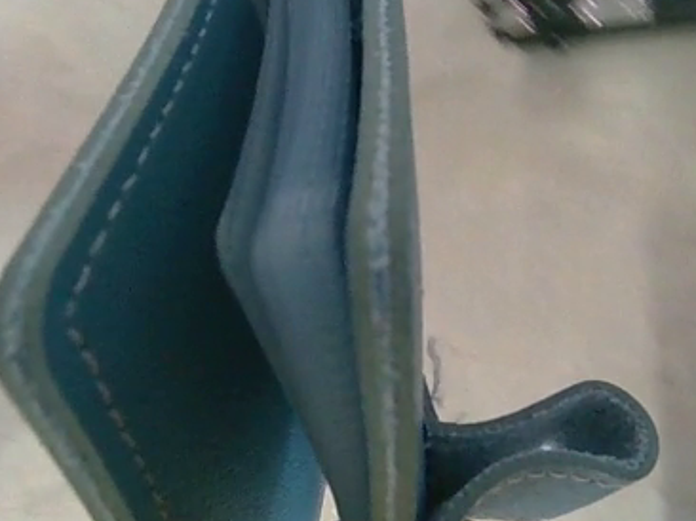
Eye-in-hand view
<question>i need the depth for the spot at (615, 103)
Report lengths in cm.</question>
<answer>36.2</answer>
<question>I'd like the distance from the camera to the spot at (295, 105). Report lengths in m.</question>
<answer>0.073</answer>
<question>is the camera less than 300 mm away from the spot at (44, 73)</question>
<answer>Nope.</answer>
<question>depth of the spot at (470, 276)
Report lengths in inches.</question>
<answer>14.3</answer>
